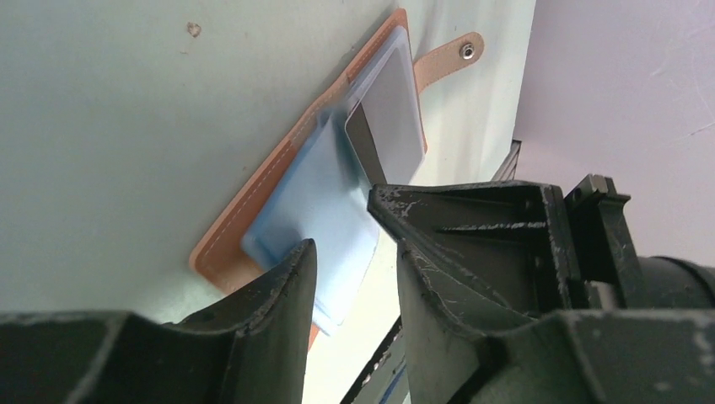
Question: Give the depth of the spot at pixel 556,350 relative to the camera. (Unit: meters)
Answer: Estimated at 0.03m.

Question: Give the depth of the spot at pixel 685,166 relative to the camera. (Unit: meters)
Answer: Estimated at 0.54m.

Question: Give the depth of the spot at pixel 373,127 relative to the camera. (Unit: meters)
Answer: Estimated at 0.18m.

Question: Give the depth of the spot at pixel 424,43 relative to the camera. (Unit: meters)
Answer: Estimated at 0.23m.

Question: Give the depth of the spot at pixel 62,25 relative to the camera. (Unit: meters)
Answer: Estimated at 0.08m.

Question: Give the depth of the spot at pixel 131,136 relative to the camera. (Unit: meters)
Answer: Estimated at 0.09m.

